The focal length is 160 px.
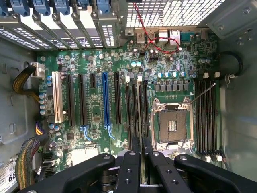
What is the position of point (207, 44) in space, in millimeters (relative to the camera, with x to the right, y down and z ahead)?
(146, -98, 288)

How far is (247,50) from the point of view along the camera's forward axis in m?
0.223

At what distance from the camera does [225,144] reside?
0.282 meters

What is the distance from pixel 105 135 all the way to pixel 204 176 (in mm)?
213

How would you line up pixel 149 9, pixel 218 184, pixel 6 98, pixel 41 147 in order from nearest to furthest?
pixel 218 184 → pixel 149 9 → pixel 6 98 → pixel 41 147

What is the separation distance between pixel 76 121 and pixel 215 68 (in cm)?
26.9

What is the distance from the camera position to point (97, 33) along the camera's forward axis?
0.210 metres

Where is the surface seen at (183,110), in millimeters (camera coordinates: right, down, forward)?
(100, 22, 285)

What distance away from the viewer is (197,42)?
286 mm

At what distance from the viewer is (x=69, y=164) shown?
0.280 meters

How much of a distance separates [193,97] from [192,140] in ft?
0.258

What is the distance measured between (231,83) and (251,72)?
0.153 ft

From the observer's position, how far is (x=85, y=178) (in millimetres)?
87

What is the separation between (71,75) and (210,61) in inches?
9.92

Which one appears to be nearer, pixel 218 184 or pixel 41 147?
pixel 218 184

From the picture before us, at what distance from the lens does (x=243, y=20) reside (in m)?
0.186

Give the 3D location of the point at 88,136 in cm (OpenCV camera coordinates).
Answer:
(-7.0, 6.7, 28.2)

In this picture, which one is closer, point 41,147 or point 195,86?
point 41,147

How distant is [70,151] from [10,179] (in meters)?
0.091

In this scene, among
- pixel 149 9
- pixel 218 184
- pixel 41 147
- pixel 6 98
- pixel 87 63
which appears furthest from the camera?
pixel 87 63

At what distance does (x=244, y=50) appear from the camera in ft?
0.747

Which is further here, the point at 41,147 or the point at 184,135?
the point at 184,135

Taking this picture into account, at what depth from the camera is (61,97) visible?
0.272 metres
